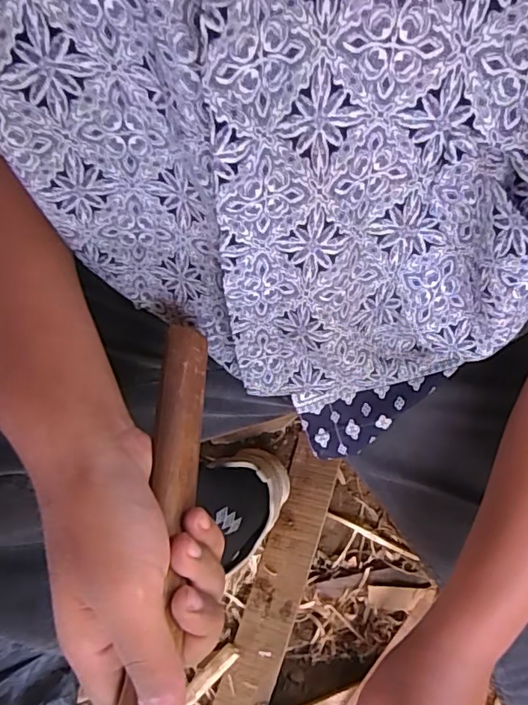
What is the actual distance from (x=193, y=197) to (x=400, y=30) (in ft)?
0.382

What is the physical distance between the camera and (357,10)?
19.6 centimetres

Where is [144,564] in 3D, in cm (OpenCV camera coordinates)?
(-4.8, 8.8, 21.9)

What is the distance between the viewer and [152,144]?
26.0cm

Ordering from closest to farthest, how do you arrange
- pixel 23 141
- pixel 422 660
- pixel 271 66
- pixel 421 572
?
pixel 271 66 → pixel 23 141 → pixel 422 660 → pixel 421 572

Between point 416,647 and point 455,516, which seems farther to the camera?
point 455,516

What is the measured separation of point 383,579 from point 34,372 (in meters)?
0.446

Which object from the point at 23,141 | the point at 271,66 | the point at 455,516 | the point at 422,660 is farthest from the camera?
the point at 455,516

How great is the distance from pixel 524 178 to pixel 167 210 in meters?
0.165

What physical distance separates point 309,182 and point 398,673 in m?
0.293

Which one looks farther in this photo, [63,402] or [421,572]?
[421,572]

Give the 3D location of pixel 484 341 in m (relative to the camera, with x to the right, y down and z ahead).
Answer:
(0.118, -0.004, 0.286)

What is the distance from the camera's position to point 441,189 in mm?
239

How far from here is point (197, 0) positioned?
0.630 ft

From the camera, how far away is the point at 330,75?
21.5cm

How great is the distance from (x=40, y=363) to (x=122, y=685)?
150mm

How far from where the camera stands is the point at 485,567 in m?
0.306

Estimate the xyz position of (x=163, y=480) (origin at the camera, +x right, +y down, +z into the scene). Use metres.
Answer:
(-0.049, 0.065, 0.269)

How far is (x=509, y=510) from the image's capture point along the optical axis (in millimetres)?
305

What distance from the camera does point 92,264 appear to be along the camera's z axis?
0.319 m

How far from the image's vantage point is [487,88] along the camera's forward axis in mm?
201

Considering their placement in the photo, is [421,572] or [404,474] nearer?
[404,474]

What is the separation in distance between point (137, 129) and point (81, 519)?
0.166 metres
